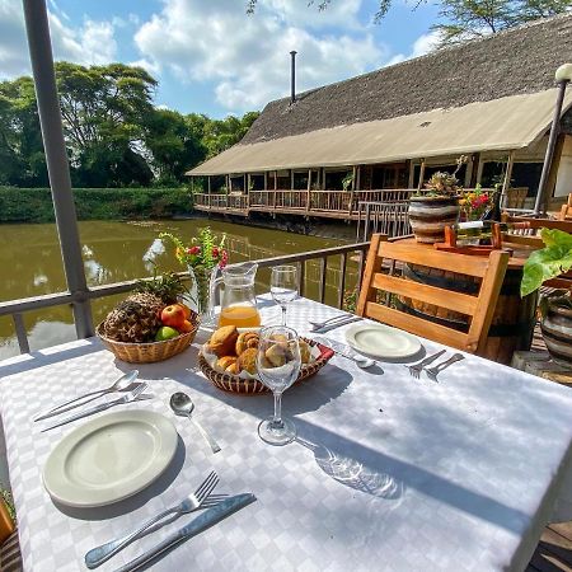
Q1. Guess how far the silver fork near [177, 510] is from the lens. (in millimetres) Use a full sentence.
A1. The camera is separated from the silver fork near [177, 510] by 608 mm.

Q2. The wicker basket near [257, 384] farther than the white dinner plate near [109, 458] by? (in millimetres) Use a full sentence.
A2. Measured from the camera, the wicker basket near [257, 384] sits behind the white dinner plate near [109, 458] by 157 mm.

Q3. Can you measure the silver fork near [177, 510] to the wicker basket near [257, 384]? (in millimetres) Use a full sentence.
A3. The distance separating the silver fork near [177, 510] and the wicker basket near [257, 384] is roughly 287 mm.

Q4. How far does the camera sit from the wine glass near [277, 379]? (in millimetres) Use a full sentence.
A4. In camera coordinates, the wine glass near [277, 379] has a depth of 733 mm.

Q5. Tell me if the spot at [98, 407] is beyond 600 mm from the camera. Answer yes or no.
A5. Yes.

Q6. Tell me which of the spot at [154, 324] and the spot at [295, 451] is more distant from the lens. Use a full sentence.
A6. In terms of distance to the camera, between the spot at [154, 324] and the spot at [295, 451] the larger belongs to the spot at [154, 324].

Q7. How far away from the viewer does the spot at [247, 299] sit? (in millimetres) Use a full sentence.
A7. The z-distance from the camera to the spot at [247, 299] is 1101 mm.

Q8. What is the direct line distance between the white dinner plate near [109, 458] and the wine glass near [277, 379]? (in millimetres) Use a full sentence.
A8. The 3D distance between the white dinner plate near [109, 458] and the wine glass near [277, 379] comes to 299 mm.

